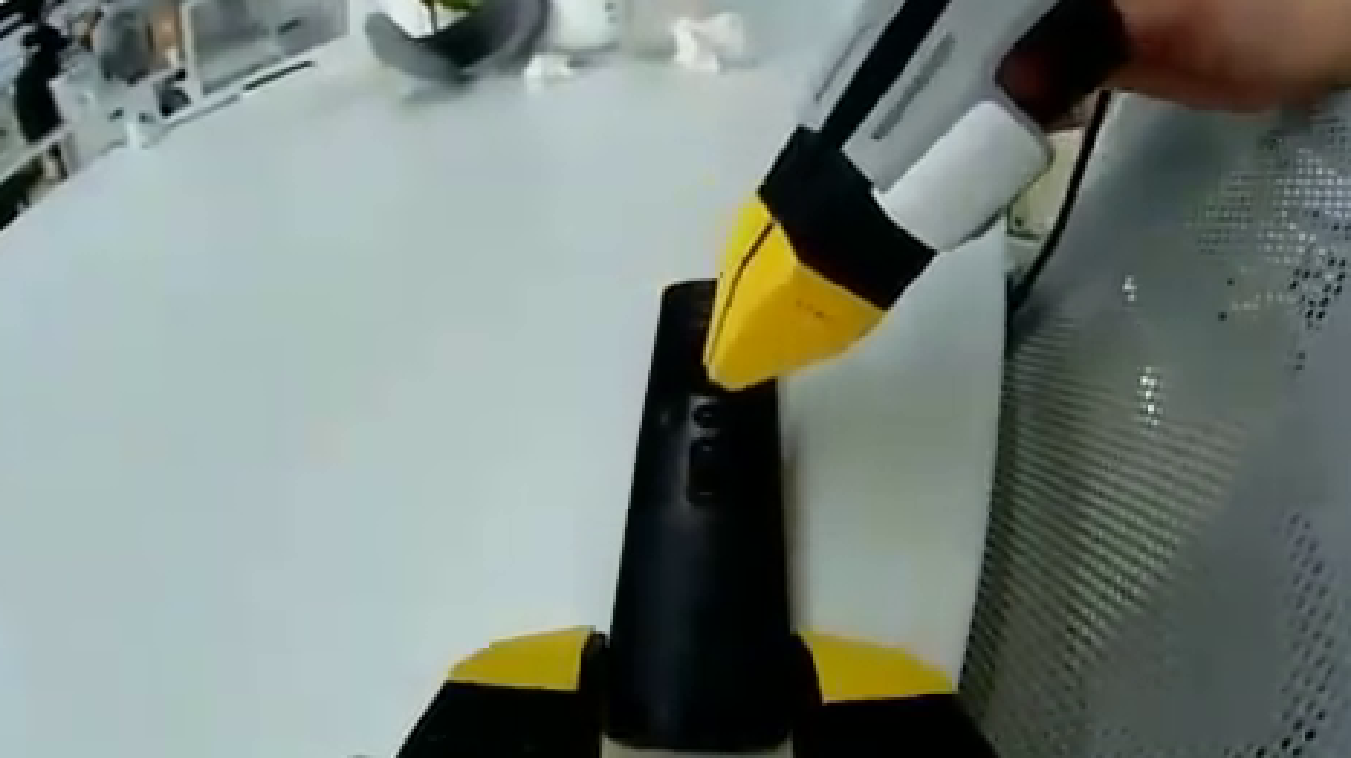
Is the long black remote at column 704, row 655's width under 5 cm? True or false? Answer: true
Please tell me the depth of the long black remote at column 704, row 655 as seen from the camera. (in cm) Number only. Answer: 10.7
